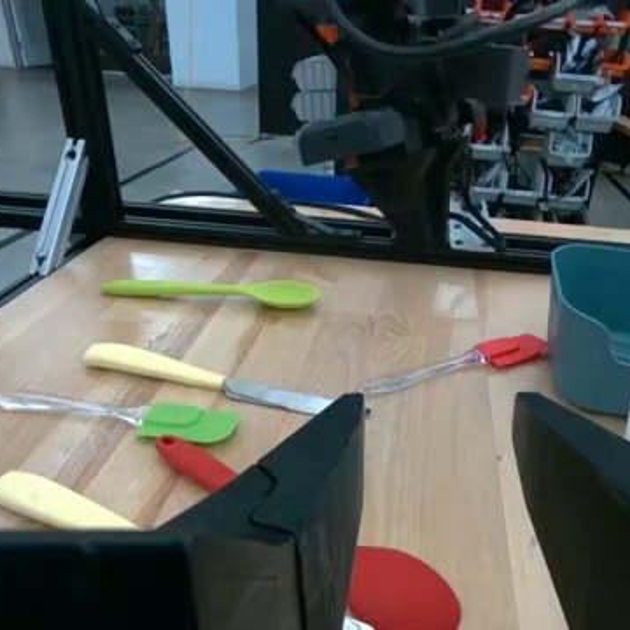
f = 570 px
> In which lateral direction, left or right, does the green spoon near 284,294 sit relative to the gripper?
For the green spoon near 284,294, it's left.
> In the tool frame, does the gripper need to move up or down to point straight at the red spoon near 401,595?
For pointing at the red spoon near 401,595, the required vertical shift in the gripper's frame is down.
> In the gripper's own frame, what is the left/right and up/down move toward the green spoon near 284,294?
The gripper should go 0.100 m left and 0.108 m down.
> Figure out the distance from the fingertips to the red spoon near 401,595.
About 0.195 m.
